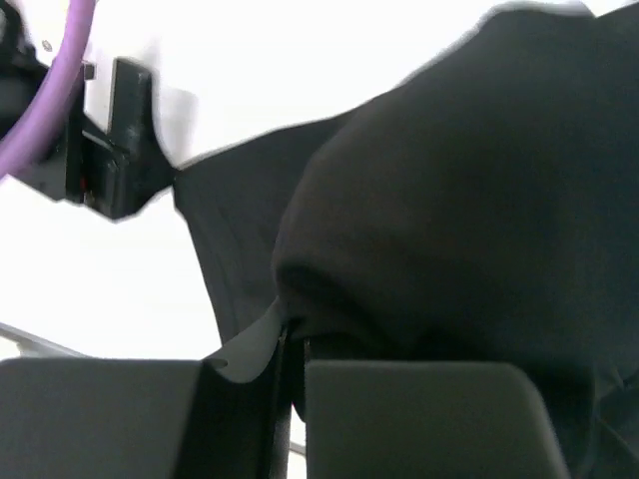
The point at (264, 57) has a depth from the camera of 27.7 centimetres.
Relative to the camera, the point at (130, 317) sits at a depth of 42.2 centimetres.
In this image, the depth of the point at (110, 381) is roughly 3.2 centimetres.
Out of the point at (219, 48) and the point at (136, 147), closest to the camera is the point at (136, 147).
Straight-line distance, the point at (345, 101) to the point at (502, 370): 26.5 centimetres.
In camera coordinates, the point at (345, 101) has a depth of 27.3 centimetres.
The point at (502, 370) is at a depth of 3.4 centimetres.
